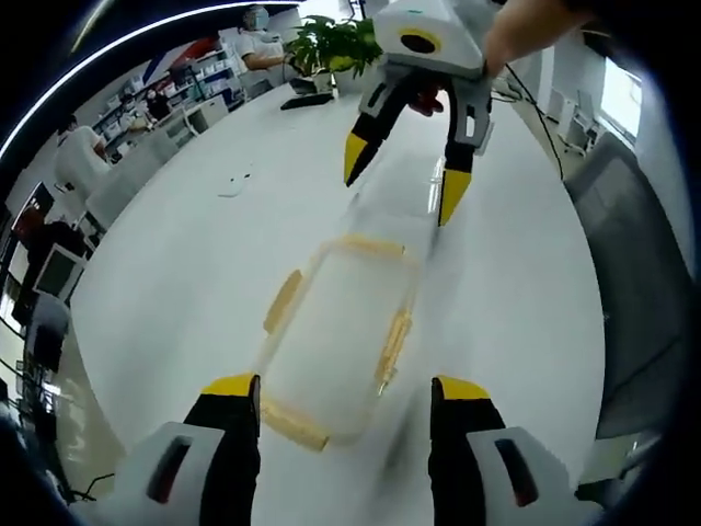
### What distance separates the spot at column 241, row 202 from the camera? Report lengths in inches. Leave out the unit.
13.0

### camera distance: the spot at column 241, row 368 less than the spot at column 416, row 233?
yes

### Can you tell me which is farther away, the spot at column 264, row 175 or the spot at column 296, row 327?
spot at column 264, row 175

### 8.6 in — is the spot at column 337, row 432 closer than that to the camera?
yes

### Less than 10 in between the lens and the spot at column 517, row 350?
yes

